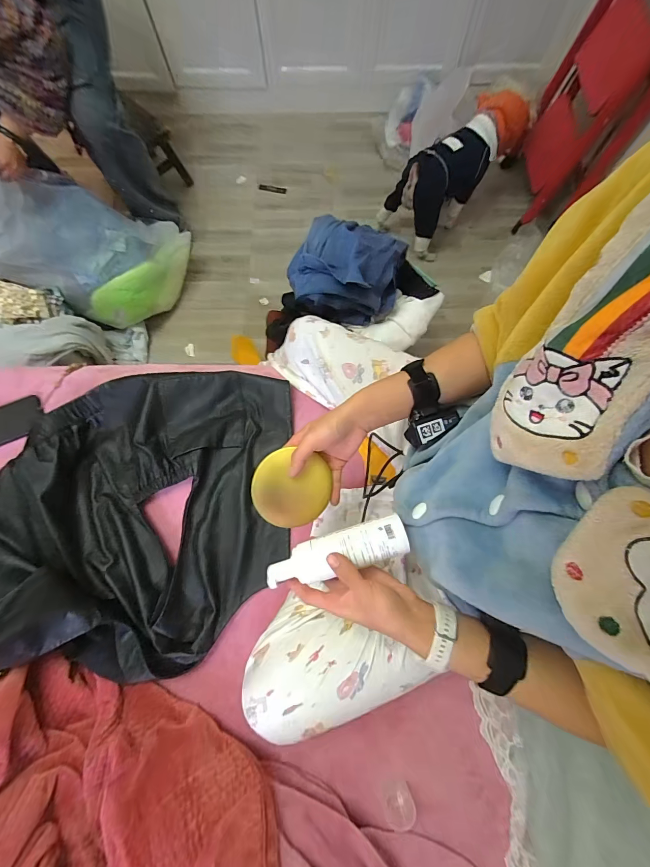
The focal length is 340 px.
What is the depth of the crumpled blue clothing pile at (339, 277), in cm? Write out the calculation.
Edges: (289, 264), (397, 296)
Physical span ≈ 28.2 cm
Apparent span = √((397 - 289)² + (296 - 264)²) = 113 px
Depth = focal length · physical span / apparent span = 340 · 28.2 / 113 = 84.8 cm
